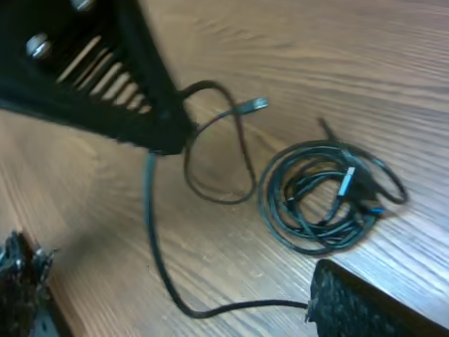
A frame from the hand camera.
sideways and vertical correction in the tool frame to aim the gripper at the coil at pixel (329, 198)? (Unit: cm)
15.0 cm to the right and 10.0 cm down
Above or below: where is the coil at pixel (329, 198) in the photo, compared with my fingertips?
above
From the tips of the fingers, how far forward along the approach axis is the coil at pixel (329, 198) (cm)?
20.4 cm
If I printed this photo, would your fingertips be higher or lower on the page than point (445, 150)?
lower
